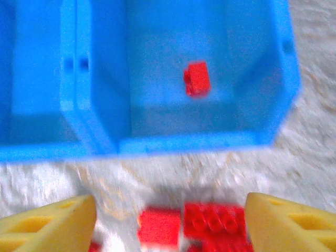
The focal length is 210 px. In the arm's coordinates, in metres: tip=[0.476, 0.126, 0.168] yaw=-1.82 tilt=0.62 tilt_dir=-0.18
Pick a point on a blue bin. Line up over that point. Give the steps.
Blue bin: pixel (199, 142)
Where the gripper would land: (177, 179)
Offset right in the picture ≈ 0.023 m
Offset up in the picture ≈ 0.037 m
Picture right, in the arm's axes = (cos(yaw), sin(yaw)) = (cos(-1.82), sin(-1.82)) = (-0.247, -0.969)
Picture up, in the arm's axes = (-sin(yaw), cos(yaw)) = (0.969, -0.247)
Move = offset right × picture right + offset up × picture up = 0.023 × (-0.247, -0.969) + 0.037 × (0.969, -0.247) = (0.030, -0.031) m
Target = tip + move = (0.476, 0.126) + (0.030, -0.031) = (0.506, 0.095) m
Length of the move = √(0.030² + (-0.031)²) = 0.043 m
Lined up already (within 0.02 m)? 0.043 ≥ 0.02, so no
